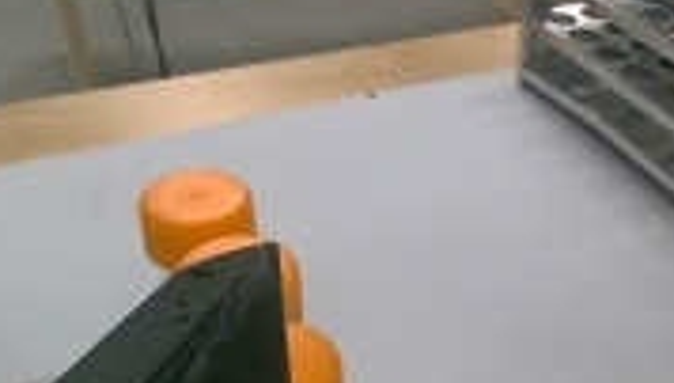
Point (547, 381) is less than 20 inches from camera, true? Return a boolean.
Answer: True
the depth at point (482, 115)? Use a full sentence.
Answer: In camera coordinates, point (482, 115) has a depth of 17.6 inches.
Which is nearest the camera out of point (168, 24) and point (104, 377)? Use a full sentence.
Answer: Between point (104, 377) and point (168, 24), the nearer to the camera turns out to be point (104, 377).
Tell me how much more distant point (338, 89) is than point (164, 343). Use a full sentence.
Answer: Depth-wise, point (338, 89) exceeds point (164, 343) by 17.3 inches.
How far is point (547, 381) from point (338, 89)? Use a full sentence.
Answer: Point (338, 89) lies at a distance from point (547, 381) of about 10.9 inches.
